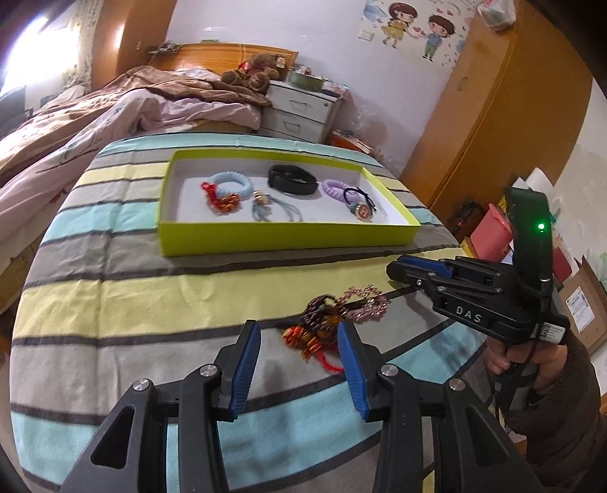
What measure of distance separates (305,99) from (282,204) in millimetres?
1161

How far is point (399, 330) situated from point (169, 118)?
96.3cm

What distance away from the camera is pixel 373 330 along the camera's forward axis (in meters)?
0.178

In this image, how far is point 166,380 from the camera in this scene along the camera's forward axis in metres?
0.107

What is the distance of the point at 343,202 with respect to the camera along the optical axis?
11.84 inches

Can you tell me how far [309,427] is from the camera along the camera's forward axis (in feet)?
0.372

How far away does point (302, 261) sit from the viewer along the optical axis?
207 mm

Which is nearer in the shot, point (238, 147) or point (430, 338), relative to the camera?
point (430, 338)

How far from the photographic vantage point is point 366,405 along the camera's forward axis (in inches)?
2.58

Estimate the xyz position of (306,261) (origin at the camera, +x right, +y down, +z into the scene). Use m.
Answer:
(0.005, -0.003, 0.208)

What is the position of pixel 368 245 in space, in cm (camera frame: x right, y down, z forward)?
(7.5, -2.2, 25.0)

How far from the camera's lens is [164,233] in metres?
0.148

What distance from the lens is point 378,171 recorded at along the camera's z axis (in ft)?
1.496

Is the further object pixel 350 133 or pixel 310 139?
pixel 350 133

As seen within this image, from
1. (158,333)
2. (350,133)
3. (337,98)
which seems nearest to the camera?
(158,333)

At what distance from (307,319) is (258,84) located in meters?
1.378

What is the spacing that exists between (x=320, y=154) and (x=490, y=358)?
1.426ft
